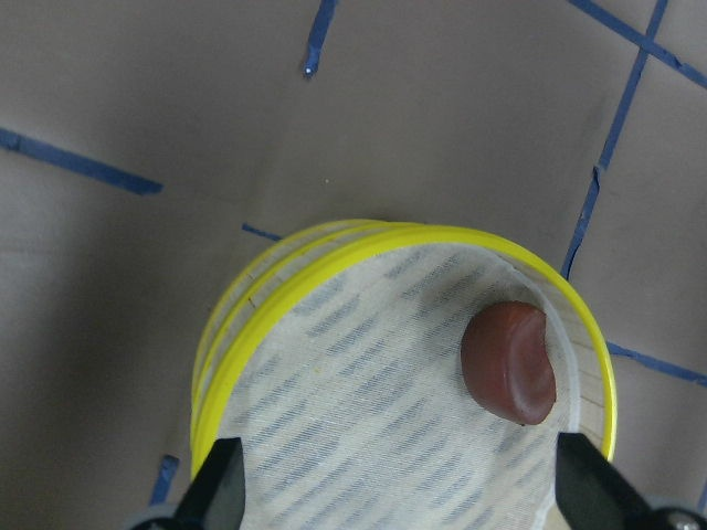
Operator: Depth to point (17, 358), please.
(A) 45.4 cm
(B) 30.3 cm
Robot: (B) 30.3 cm
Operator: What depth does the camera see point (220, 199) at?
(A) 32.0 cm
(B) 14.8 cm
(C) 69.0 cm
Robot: (A) 32.0 cm
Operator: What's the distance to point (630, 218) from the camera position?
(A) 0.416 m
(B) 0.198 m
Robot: (A) 0.416 m
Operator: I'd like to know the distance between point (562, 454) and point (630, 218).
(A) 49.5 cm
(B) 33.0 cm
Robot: (B) 33.0 cm
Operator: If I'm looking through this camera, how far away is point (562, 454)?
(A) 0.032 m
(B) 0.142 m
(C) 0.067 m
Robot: (B) 0.142 m
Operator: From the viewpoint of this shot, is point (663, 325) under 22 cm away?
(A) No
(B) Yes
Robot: (A) No
